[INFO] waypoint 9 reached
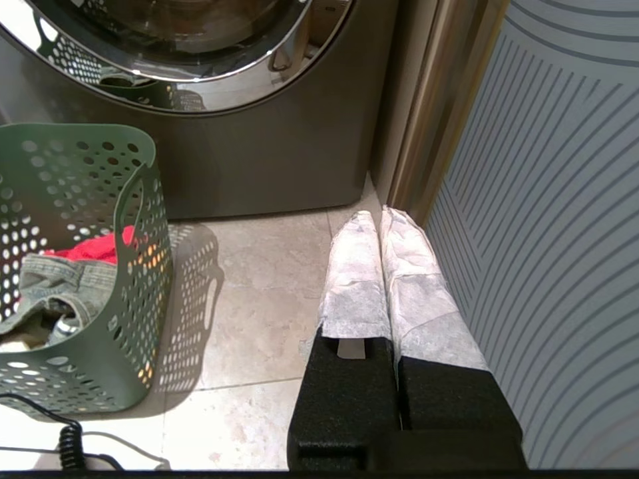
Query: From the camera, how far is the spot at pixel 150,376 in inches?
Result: 28.4 inches
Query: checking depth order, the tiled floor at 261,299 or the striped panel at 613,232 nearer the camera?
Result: the striped panel
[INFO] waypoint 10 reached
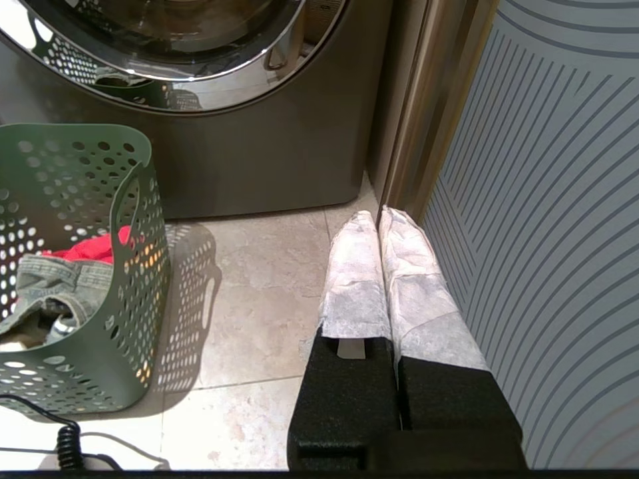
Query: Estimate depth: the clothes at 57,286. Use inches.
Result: 25.9 inches
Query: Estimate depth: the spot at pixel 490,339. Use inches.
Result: 15.2 inches
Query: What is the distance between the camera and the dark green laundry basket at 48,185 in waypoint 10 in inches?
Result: 29.8 inches
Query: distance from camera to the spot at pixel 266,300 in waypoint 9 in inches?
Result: 33.7 inches
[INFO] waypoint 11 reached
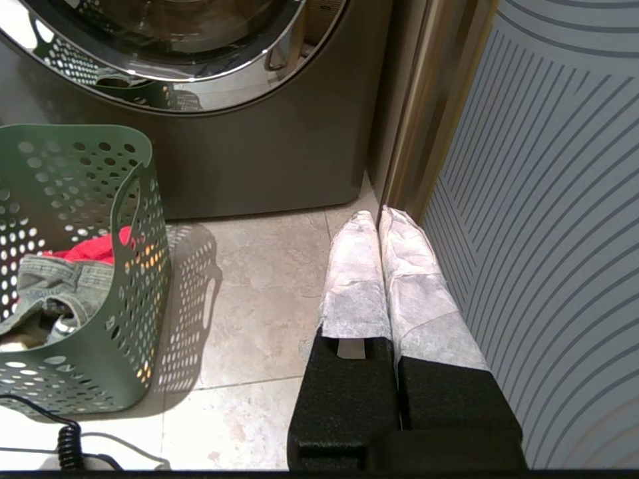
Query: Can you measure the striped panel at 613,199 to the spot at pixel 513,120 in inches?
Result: 4.4 inches
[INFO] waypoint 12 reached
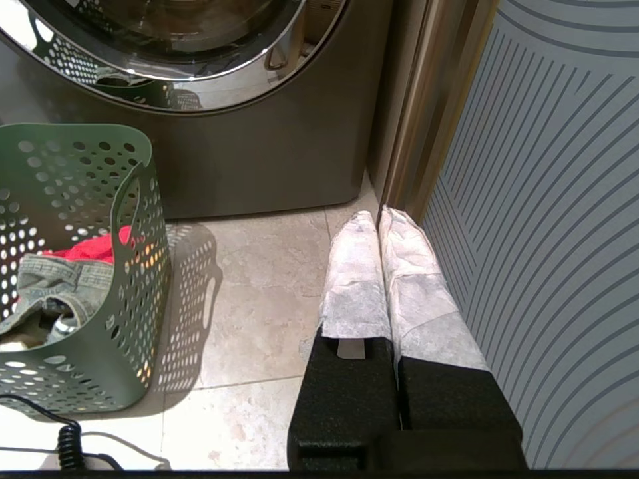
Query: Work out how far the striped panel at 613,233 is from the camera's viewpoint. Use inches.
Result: 9.3 inches
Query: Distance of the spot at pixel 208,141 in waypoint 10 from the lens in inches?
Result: 31.5 inches
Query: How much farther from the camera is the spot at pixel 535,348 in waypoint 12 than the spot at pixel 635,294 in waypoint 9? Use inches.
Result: 3.6 inches
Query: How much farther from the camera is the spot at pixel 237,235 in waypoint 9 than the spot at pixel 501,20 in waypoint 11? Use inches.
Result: 24.6 inches
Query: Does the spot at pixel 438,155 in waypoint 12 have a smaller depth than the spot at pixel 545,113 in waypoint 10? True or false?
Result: false
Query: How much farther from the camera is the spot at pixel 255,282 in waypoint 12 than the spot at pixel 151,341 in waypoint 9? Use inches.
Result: 6.7 inches
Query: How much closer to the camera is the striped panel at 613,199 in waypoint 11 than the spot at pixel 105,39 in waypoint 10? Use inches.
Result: 16.2 inches
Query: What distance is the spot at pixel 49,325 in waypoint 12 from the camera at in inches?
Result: 26.4 inches
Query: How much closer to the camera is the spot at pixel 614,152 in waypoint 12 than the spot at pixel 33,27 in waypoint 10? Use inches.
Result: 15.1 inches
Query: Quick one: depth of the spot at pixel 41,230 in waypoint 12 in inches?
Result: 31.0 inches
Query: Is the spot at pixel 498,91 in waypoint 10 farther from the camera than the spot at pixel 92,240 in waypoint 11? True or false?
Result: false
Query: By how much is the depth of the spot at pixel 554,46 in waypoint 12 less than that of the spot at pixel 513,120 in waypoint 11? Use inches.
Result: 1.9 inches
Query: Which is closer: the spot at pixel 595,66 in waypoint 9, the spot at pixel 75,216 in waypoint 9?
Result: the spot at pixel 595,66 in waypoint 9
